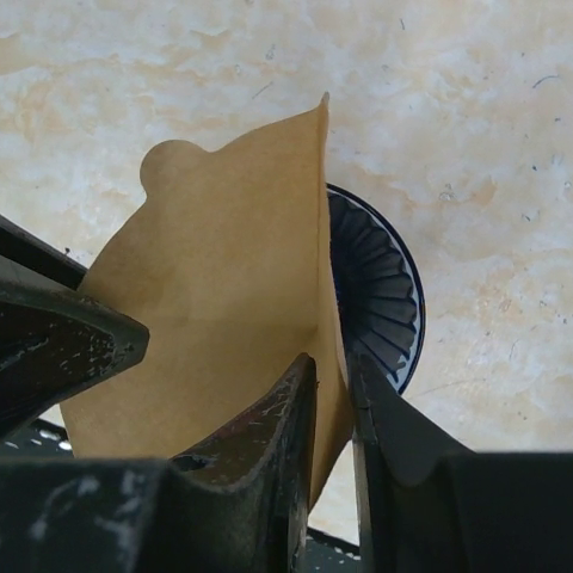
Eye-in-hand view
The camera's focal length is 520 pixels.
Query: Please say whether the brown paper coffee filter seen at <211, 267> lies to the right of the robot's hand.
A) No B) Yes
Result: A
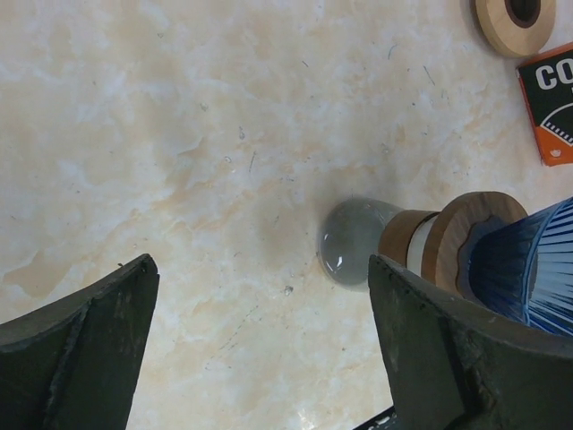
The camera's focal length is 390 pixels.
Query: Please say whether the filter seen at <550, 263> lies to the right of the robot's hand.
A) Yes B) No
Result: A
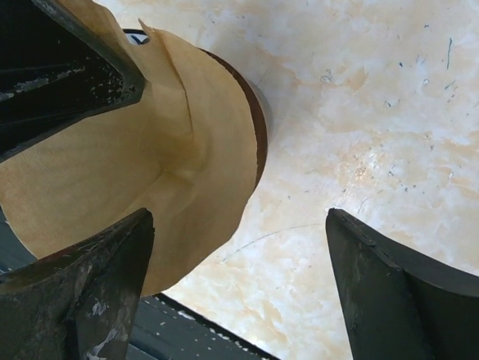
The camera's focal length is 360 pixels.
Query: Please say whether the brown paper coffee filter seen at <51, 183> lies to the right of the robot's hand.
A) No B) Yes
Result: A
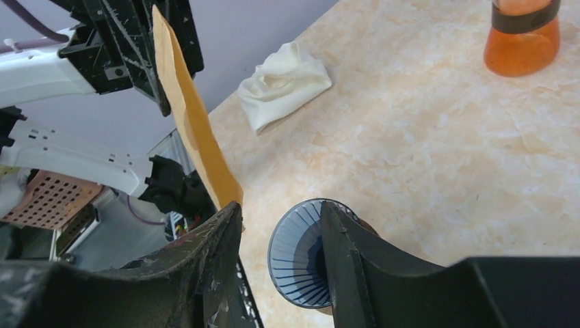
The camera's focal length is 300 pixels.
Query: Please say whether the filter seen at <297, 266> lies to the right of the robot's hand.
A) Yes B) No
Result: A
